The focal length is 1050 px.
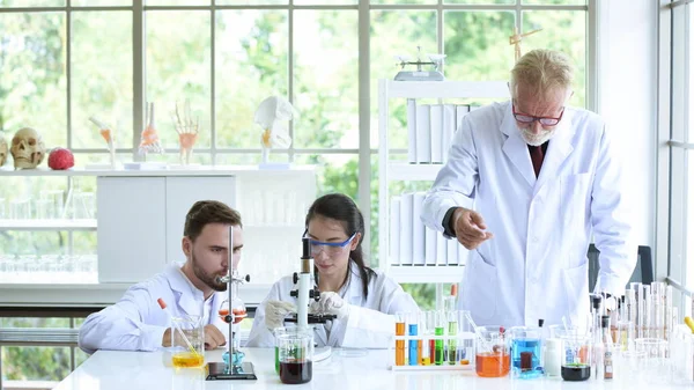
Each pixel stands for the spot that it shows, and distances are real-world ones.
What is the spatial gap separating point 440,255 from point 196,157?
1.63 m

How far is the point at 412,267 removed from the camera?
180 inches

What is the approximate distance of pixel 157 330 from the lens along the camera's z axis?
317 centimetres

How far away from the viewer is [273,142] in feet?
16.8

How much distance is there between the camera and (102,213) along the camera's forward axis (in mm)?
5062

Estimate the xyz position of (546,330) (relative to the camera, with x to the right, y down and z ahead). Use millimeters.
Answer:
(536, 363, 2812)

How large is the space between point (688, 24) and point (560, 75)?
6.41 feet

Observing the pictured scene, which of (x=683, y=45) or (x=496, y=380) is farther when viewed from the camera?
(x=683, y=45)

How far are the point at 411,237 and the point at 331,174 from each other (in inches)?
54.4

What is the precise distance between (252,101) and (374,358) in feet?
9.25

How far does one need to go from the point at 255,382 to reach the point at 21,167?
2.77m

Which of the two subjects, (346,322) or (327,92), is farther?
(327,92)

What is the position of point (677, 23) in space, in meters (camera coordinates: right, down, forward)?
(1.55, -0.80, 4.91)

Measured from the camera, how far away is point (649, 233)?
16.6 feet

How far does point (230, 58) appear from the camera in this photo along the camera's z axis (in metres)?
5.58

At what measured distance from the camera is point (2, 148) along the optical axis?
17.0ft

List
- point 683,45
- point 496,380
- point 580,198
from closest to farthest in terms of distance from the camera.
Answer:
point 496,380 < point 580,198 < point 683,45

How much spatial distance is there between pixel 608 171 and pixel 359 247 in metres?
0.85

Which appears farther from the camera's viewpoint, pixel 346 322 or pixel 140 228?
pixel 140 228

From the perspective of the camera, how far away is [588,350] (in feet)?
9.05

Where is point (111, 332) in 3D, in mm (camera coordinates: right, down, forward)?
(-709, 415, 3158)

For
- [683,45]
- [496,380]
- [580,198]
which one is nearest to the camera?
[496,380]

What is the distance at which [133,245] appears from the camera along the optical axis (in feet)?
16.6
